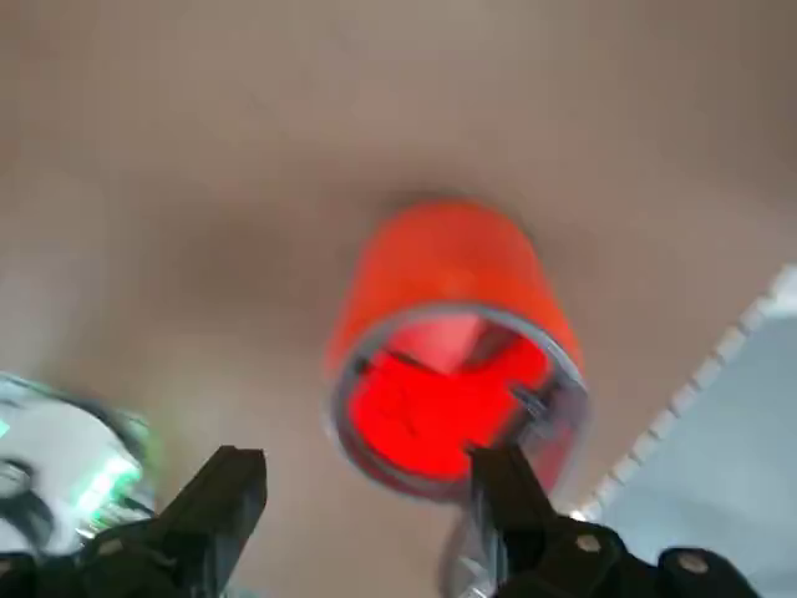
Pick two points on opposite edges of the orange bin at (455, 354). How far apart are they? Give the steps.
Actual span ≈ 22.7 cm
Opposite edges: (433, 203), (467, 473)
Span in pixels = sqrt((467 - 433)^2 + (473 - 203)^2) = 272 px
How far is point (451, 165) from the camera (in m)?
0.44
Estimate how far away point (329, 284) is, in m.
0.50
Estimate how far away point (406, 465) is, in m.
0.36
